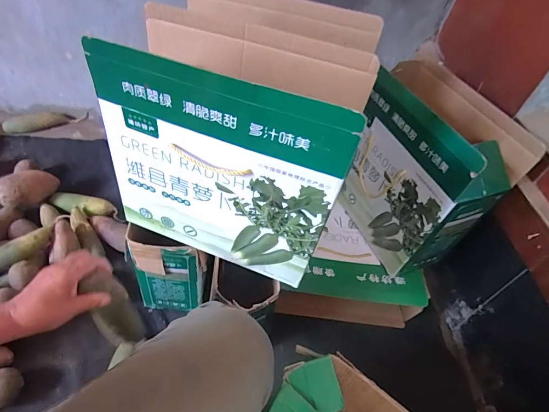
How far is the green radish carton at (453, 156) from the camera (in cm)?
76.8
